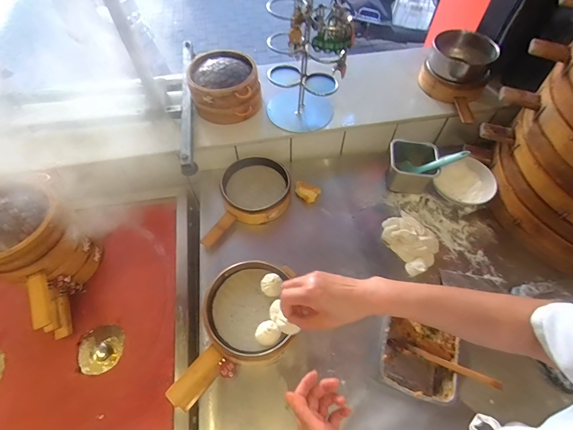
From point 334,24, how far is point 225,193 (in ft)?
1.497

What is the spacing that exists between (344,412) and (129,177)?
0.739 m

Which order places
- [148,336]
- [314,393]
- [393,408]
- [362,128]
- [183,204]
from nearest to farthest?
[314,393] → [393,408] → [148,336] → [183,204] → [362,128]

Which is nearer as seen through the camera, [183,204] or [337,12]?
[337,12]

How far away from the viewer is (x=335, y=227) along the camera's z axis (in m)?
0.792

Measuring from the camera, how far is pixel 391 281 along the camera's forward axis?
0.435 metres

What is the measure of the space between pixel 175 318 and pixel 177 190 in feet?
1.143

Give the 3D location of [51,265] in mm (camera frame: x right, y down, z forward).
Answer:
(-474, 102, 629)

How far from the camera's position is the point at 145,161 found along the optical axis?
824mm

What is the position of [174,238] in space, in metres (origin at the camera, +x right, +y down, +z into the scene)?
(-0.279, 0.058, 0.776)

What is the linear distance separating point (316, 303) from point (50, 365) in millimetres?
607

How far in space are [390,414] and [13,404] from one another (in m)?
0.722

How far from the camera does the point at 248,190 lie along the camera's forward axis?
0.790 m

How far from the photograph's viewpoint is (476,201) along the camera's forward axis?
2.543 ft

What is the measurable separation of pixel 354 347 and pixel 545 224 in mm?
510

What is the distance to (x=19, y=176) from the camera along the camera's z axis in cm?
60.9

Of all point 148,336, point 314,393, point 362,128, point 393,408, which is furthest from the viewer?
point 362,128

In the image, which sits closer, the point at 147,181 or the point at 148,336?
the point at 148,336

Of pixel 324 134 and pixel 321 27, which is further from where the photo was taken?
pixel 324 134

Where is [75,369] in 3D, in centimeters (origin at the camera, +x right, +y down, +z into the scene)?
(-43.1, 31.5, 63.6)

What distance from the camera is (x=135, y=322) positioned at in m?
0.684

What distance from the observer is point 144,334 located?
2.184ft

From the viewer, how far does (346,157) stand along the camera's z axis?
1.050 meters
